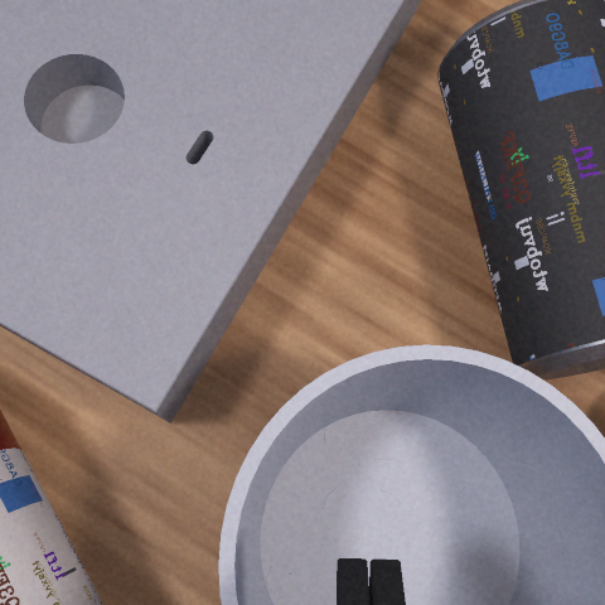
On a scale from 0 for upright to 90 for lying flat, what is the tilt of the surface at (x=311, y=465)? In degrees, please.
90 deg
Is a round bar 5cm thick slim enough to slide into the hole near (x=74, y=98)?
No
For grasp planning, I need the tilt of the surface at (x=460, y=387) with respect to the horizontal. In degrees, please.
86 deg
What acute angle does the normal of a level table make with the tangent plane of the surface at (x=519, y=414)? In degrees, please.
4 deg
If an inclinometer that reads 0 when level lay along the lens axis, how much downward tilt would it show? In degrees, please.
76 deg
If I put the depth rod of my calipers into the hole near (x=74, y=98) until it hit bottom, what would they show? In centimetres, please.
2cm
